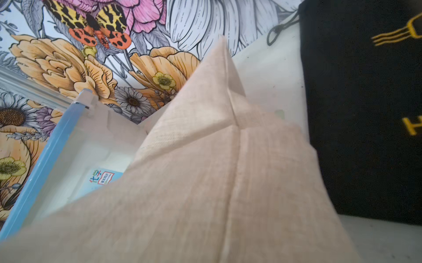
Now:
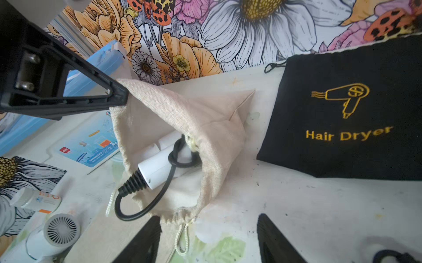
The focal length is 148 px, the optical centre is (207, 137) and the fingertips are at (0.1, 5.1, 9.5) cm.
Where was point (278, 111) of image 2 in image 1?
[317, 97]
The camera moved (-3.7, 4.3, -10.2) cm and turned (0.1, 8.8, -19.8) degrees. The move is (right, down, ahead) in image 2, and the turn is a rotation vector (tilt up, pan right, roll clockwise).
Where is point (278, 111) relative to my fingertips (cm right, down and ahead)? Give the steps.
Match in image 1: (317, 97)
Lens distortion: small
Corrected for the turn = (317, 97) rotated by (-0.1, -8.8, 19.8) degrees = (291, 133)
Disparity in y = 133 - 111 = 22 px
Pixels from centre = 133 - 137 = -4 px
Depth = (focal length * move down - pixels from centre * move ahead) / disparity = (148 * 4.3 - (-4) * (-10.2)) / 22 = (636.4 - 40.8) / 22 = 595.6 / 22 = 27.1 cm
Right of the camera ≈ 13.1 cm
Down from the camera ≈ -4.5 cm
Offset = (right, down, depth) - fingertips = (13.1, -4.5, 27.1) - (0.1, 5.1, 9.5) = (13.0, -9.6, 17.6) cm
Would closing now pinch that exact spot? no
